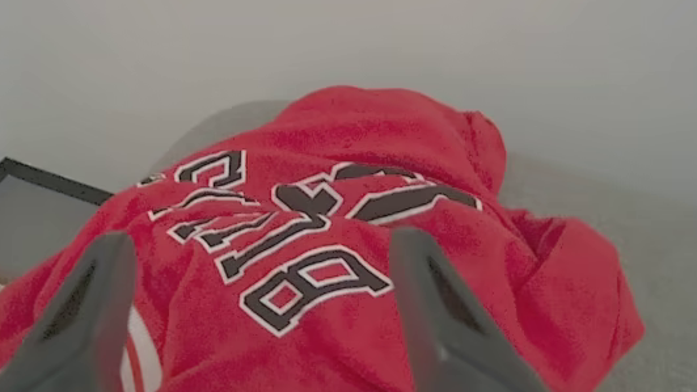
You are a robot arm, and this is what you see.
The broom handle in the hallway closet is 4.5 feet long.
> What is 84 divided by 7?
84 divided by 7 is 12.
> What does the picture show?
A crumpled red garment with black-and-white lettering lies in front of a pale wall, seen between two dark gripper fingers.
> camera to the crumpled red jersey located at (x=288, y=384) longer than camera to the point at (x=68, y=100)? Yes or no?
no
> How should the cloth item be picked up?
Pinch a raised fold and lift gently.
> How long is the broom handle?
The broom handle is 4.5 feet long.
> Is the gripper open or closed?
The gripper is open.
